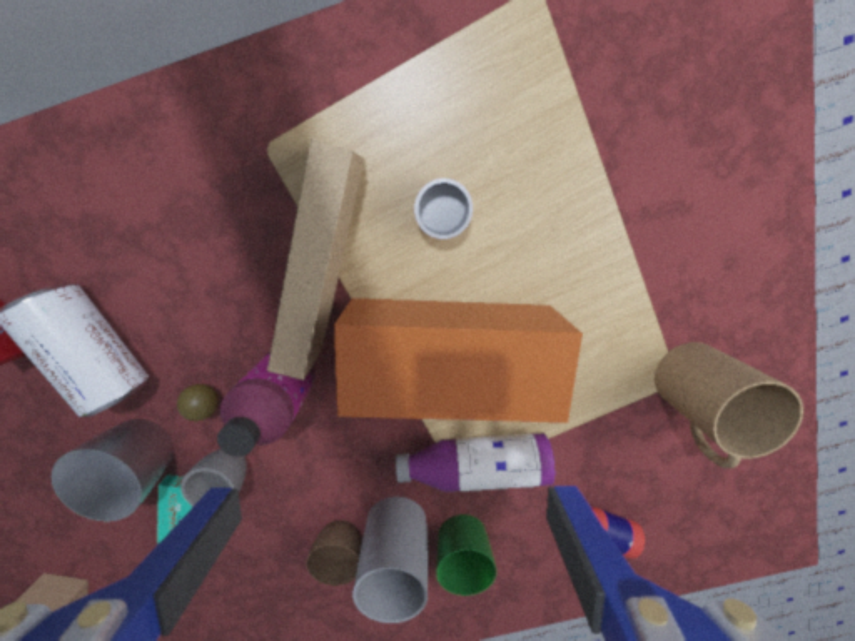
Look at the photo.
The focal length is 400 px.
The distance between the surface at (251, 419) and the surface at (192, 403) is 12.7 cm.
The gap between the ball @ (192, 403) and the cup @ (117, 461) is 5.0 cm.
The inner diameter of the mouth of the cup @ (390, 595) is 7.2 cm.
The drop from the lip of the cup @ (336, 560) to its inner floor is 4.3 cm.
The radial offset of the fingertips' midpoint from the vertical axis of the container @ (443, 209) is 7.3 cm.
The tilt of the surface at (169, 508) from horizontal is 0°.
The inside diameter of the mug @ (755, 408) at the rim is 7.3 cm.
